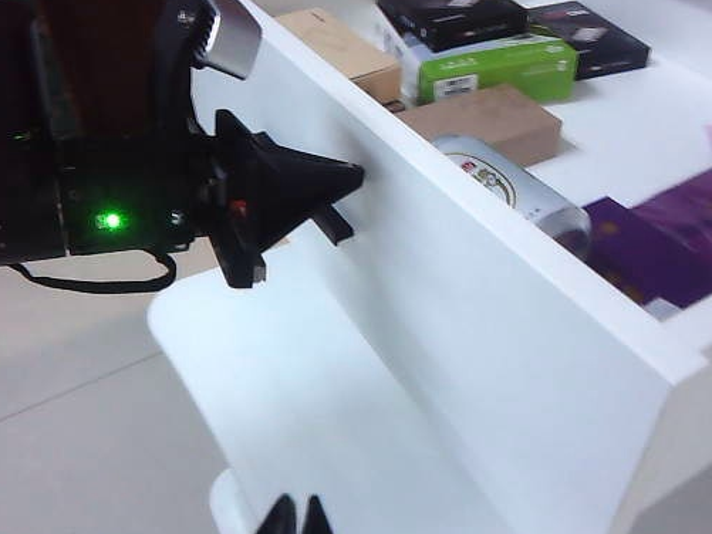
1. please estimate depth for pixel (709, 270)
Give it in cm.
around 42 cm
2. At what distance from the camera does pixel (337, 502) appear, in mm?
around 500 mm
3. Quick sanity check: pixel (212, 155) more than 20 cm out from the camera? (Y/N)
Y
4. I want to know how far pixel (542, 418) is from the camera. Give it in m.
around 0.30 m
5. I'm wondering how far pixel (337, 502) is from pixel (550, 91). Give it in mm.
around 403 mm
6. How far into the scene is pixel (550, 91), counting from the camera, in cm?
around 59 cm
